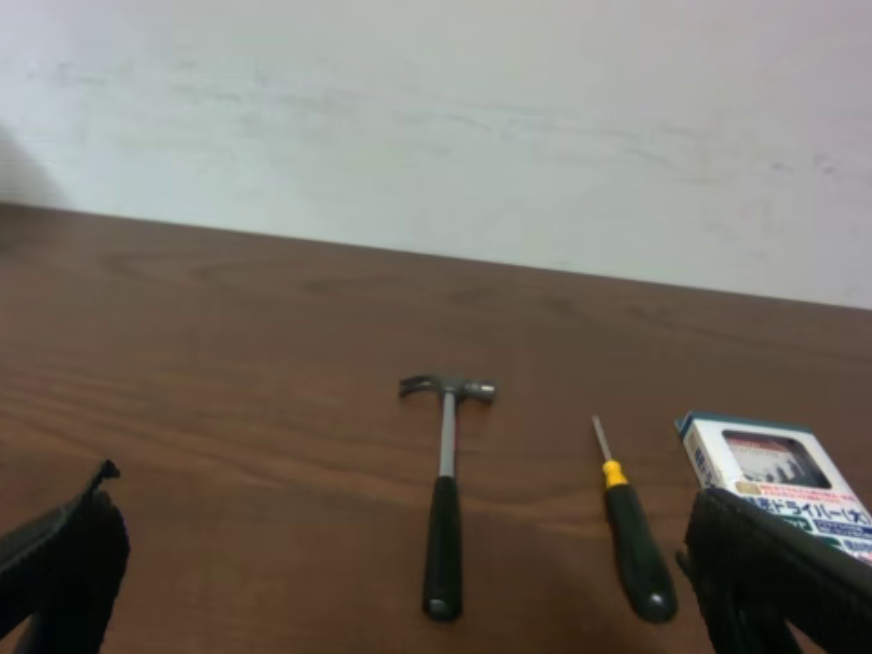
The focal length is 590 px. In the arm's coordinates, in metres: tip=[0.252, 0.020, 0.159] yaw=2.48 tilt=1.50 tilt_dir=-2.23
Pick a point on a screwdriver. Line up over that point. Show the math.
Screwdriver: pixel (645, 574)
Going straight down, the gripper lands: below the image
Offset right in the image ~ 0.125 m
Offset up in the image ~ 0.124 m
Image right, in the arm's axes = (cos(yaw), sin(yaw)) = (cos(2.48), sin(2.48)) = (-0.789, 0.614)
Image up, in the arm's axes = (-sin(yaw), cos(yaw)) = (-0.614, -0.789)
Move = offset right * image right + offset up * image up = 0.125 * (-0.789, 0.614) + 0.124 * (-0.614, -0.789) = (-0.175, -0.021) m
Target = tip + move = (0.252, 0.020) + (-0.175, -0.021) = (0.077, -0.001) m
Length of the move = sqrt((-0.175)**2 + (-0.021)**2) = 0.176 m
Lined up already (within 0.02 m)? 0.176 >= 0.02, so no
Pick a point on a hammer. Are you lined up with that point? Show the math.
Hammer: pixel (444, 551)
Going straight down, the gripper lands: below the image
Offset right in the image ~ 0.029 m
Offset up in the image ~ 0.134 m
Image right, in the arm's axes = (cos(yaw), sin(yaw)) = (cos(2.48), sin(2.48)) = (-0.789, 0.614)
Image up, in the arm's axes = (-sin(yaw), cos(yaw)) = (-0.614, -0.789)
Move = offset right * image right + offset up * image up = 0.029 * (-0.789, 0.614) + 0.134 * (-0.614, -0.789) = (-0.105, -0.088) m
Target = tip + move = (0.252, 0.020) + (-0.105, -0.088) = (0.147, -0.068) m
Length of the move = sqrt((-0.105)**2 + (-0.088)**2) = 0.137 m
Lined up (within 0.02 m)? 0.137 >= 0.02, so no
